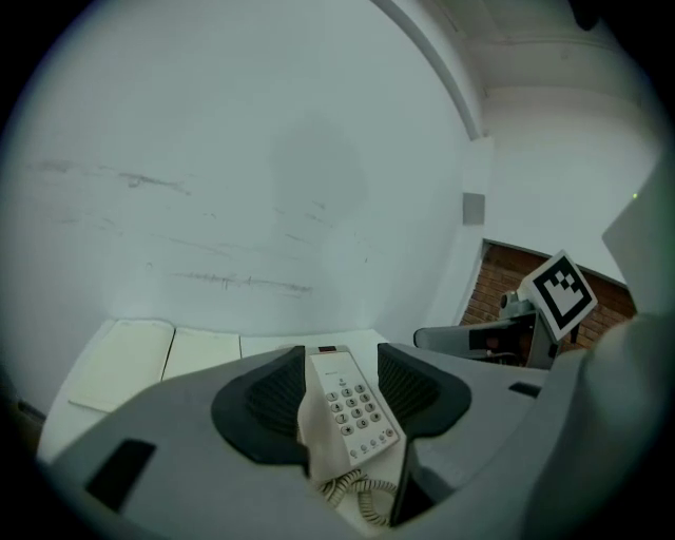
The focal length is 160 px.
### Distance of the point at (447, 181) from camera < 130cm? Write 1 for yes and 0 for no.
1

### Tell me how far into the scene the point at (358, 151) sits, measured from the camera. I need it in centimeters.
Maybe 38.3cm.

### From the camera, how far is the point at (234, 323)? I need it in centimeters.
I'd estimate 32.9cm.

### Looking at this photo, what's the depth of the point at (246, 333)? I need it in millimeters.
350mm or so.

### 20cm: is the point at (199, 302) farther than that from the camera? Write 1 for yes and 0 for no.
1

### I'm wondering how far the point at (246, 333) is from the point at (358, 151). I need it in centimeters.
Looks like 56.8cm.

